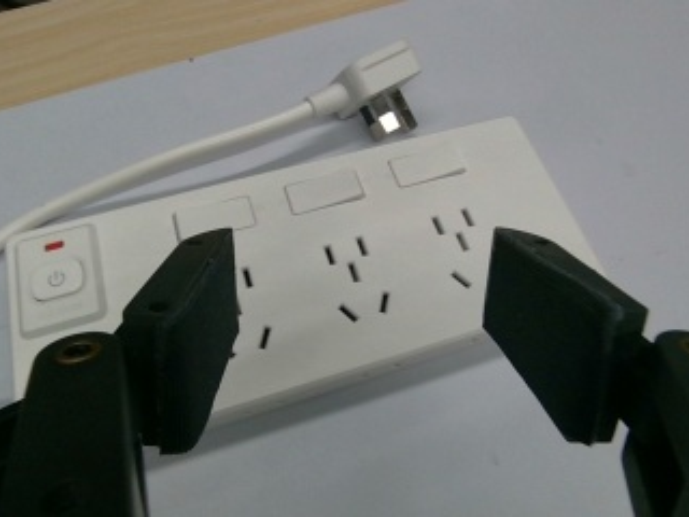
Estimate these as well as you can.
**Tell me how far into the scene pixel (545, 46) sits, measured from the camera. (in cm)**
26 cm

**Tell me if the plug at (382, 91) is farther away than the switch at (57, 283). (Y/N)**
Y

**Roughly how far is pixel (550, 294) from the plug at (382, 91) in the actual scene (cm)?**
14 cm

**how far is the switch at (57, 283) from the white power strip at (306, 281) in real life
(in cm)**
9 cm

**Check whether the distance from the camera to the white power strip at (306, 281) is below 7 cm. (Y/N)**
N

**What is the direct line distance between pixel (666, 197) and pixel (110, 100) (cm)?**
27 cm

